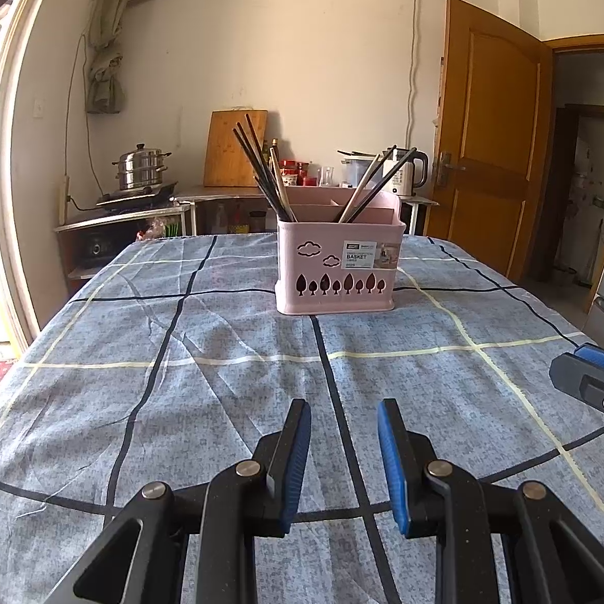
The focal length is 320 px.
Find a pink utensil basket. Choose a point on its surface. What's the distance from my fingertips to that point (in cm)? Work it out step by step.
Where the fingertips would meet: pixel (346, 408), depth: about 13.1 cm
Pink utensil basket: pixel (334, 267), depth: about 35.8 cm
Forward = object depth - fingertip depth = 35.8 - 13.1 = 22.7 cm
Right of the fingertips: about -1.3 cm
Down from the fingertips: about -10.3 cm
Distance = sqrt(forward^2 + right^2 + down^2) = sqrt(22.7^2 + (-1.3)^2 + (-10.3)^2) = 25.0 cm
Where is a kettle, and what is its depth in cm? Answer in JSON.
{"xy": [403, 185], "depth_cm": 131.6}
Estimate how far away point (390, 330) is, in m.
0.351
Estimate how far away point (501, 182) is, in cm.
149.6
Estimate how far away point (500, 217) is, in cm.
161.0
